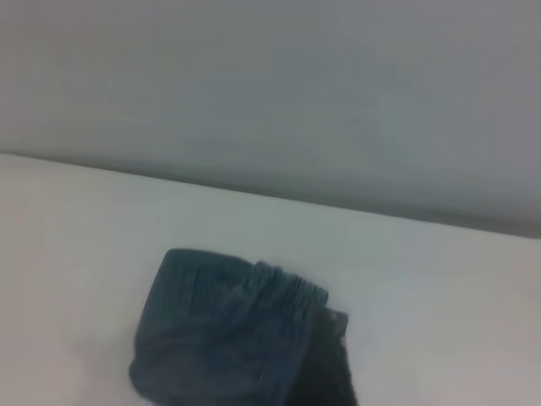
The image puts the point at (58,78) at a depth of 812 mm.
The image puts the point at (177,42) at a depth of 693 mm.
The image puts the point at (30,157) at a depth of 1037 mm.
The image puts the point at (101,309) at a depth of 794 mm.
